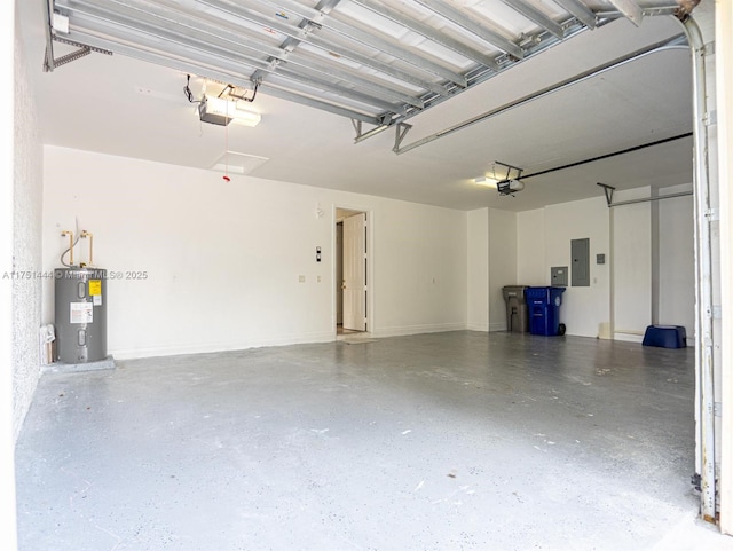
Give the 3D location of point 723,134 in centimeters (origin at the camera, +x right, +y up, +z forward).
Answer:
(160, 63, 180)

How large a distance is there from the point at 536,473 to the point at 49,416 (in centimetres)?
359

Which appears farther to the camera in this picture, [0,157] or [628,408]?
[628,408]

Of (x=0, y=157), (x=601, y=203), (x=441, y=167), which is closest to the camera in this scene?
(x=0, y=157)

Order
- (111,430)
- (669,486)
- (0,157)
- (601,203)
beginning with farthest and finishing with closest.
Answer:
(601,203) > (111,430) > (669,486) > (0,157)

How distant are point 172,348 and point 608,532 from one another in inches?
222

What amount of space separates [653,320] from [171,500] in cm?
819

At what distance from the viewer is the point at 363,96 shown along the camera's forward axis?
3.37 meters

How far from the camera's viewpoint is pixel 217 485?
2127 mm

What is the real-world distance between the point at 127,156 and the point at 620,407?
6446 millimetres

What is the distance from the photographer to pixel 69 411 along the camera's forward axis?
3301 millimetres

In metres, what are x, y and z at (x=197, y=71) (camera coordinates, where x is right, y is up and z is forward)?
(-1.23, 1.48, 2.93)

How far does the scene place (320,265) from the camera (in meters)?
7.29

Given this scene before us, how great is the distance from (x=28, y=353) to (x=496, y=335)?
7.48 m

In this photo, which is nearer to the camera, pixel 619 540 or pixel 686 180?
pixel 619 540

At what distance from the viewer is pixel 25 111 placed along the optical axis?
3158 millimetres

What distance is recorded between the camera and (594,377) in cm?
449

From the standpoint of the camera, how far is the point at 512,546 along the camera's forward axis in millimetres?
1627

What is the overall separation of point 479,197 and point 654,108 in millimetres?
4148

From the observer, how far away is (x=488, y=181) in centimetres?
666

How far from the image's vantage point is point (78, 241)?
523 cm

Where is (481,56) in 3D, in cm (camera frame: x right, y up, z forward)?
(79, 150, 277)

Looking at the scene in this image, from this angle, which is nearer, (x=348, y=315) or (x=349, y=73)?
(x=349, y=73)
